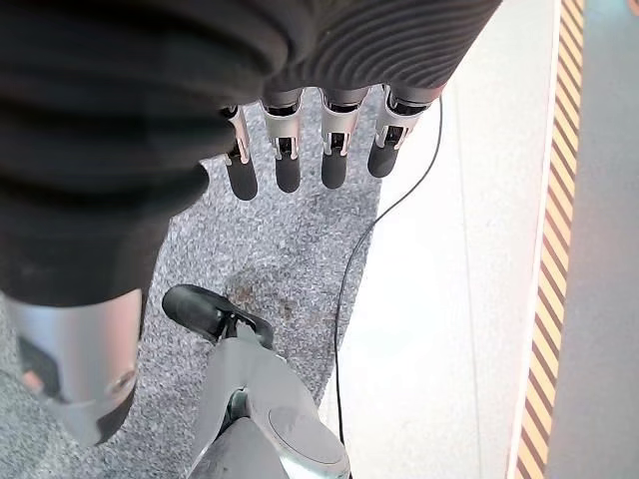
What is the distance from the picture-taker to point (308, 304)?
60.5 centimetres

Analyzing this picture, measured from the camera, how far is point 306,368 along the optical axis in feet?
1.97

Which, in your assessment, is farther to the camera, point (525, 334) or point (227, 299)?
point (525, 334)

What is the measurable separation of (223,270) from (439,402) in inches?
20.77

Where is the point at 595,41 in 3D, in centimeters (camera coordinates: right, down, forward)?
(86.5, -64.3, 92.8)

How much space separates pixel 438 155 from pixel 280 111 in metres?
0.69

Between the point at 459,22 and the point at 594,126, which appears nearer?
the point at 459,22

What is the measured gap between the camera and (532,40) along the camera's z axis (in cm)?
85.1

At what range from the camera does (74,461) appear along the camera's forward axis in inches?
19.31

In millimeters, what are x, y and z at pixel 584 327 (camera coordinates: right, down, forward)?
(702, 180, 801)

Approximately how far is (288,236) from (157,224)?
0.55 metres

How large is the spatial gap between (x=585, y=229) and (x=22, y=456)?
4.156ft

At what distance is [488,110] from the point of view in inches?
30.65

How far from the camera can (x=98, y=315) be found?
5.6 centimetres

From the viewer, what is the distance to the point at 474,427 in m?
0.70

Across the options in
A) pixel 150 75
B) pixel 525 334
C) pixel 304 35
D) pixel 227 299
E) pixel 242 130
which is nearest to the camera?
pixel 150 75

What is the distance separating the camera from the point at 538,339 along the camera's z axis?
759mm

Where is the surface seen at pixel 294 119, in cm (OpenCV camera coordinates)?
(-0.5, -6.1, 14.0)

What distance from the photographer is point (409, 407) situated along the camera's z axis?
0.66m

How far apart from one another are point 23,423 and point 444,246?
0.82m

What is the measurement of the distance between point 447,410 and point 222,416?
620 mm

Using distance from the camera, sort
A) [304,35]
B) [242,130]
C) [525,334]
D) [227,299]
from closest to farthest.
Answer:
[304,35] < [242,130] < [227,299] < [525,334]

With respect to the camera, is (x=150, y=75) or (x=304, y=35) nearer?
(x=150, y=75)
